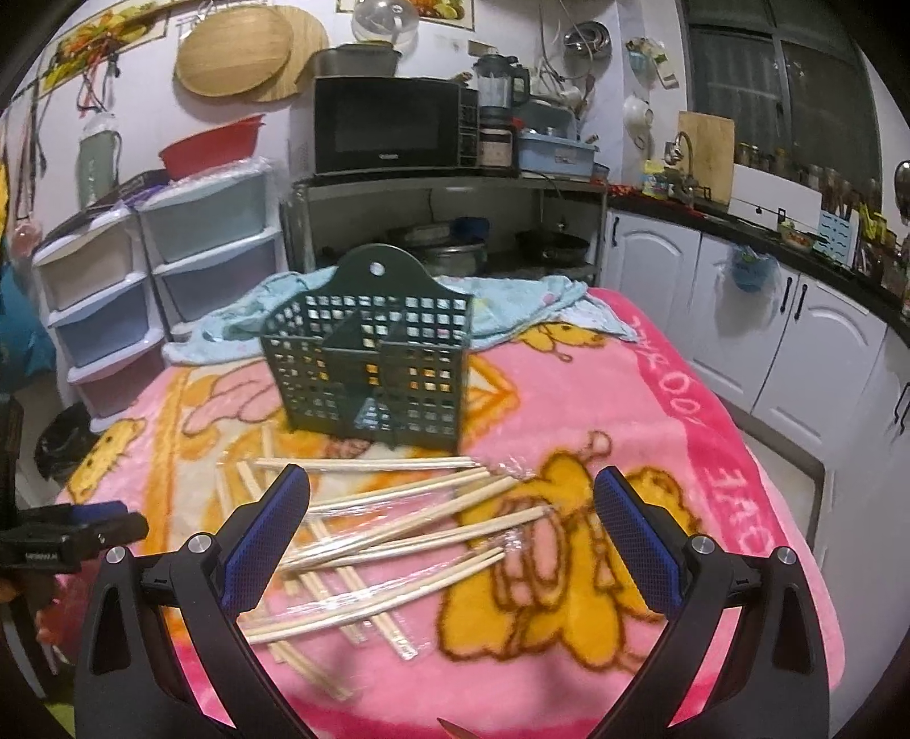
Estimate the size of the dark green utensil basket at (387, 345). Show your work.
Physical size ≈ 17.6 cm
Edge pixels: (353, 437), (380, 244)
Size in pixels = √((380 − 353)² + (437 − 244)²) = 195 px
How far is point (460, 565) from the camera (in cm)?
20.6
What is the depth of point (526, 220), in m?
1.51
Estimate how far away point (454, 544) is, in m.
0.23
